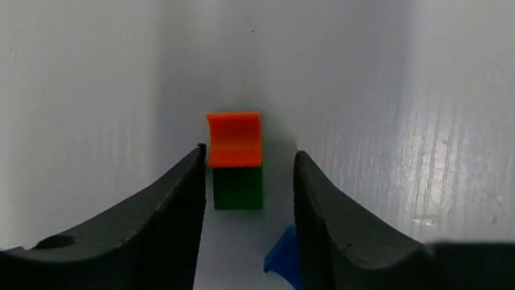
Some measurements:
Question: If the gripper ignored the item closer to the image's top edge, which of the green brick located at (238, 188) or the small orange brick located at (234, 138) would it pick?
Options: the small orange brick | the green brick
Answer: the green brick

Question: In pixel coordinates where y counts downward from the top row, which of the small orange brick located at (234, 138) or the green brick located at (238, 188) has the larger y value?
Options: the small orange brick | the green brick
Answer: the green brick

